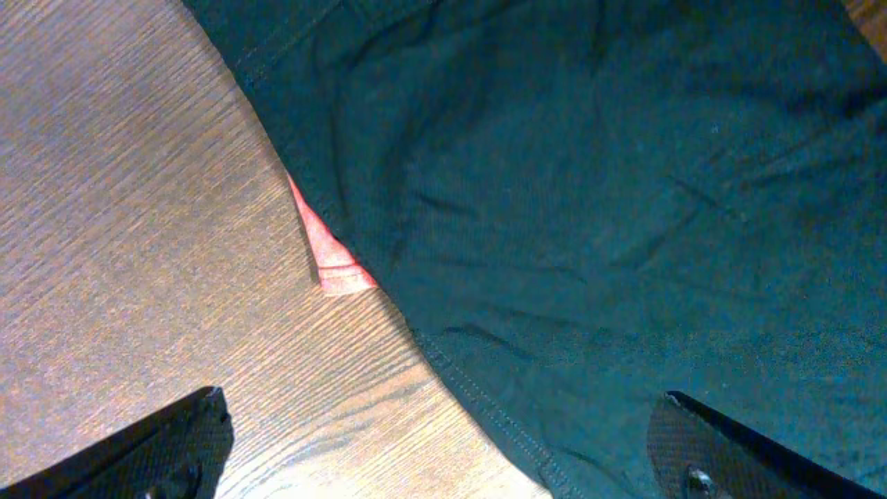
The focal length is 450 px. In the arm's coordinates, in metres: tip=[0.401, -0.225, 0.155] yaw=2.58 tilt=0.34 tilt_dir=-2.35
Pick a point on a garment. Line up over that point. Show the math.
Garment: pixel (586, 167)
Going straight down, the gripper lands at: (419, 286)
Gap right in the picture ≈ 0.086 m
Gap up in the picture ≈ 0.064 m
Picture right, in the arm's axes = (cos(yaw), sin(yaw)) = (cos(2.58), sin(2.58)) = (-0.846, 0.533)
Picture up, in the arm's axes = (-sin(yaw), cos(yaw)) = (-0.533, -0.846)
Move = gap right × picture right + gap up × picture up = 0.086 × (-0.846, 0.533) + 0.064 × (-0.533, -0.846) = (-0.107, -0.008) m
Goal = tip + move = (0.401, -0.225) + (-0.107, -0.008) = (0.294, -0.233) m
Distance to move = √((-0.107)² + (-0.008)²) = 0.107 m
Already lined up (within 0.02 m)? 0.107 ≥ 0.02, so no
